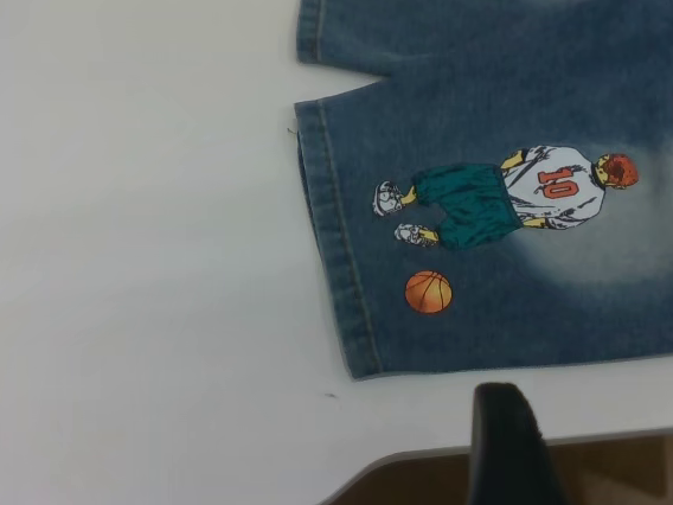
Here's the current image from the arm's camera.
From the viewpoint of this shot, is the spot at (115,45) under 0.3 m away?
No
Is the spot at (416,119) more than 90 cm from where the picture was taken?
No
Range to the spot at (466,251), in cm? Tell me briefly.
In camera coordinates, the spot at (466,251) has a depth of 42.2 cm.
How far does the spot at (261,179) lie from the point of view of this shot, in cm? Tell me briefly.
The spot at (261,179) lies at roughly 46.6 cm from the camera.
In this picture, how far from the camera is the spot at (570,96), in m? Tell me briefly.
The spot at (570,96) lies at roughly 0.468 m from the camera.
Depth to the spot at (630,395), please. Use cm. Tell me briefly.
The spot at (630,395) is at a depth of 37.9 cm.
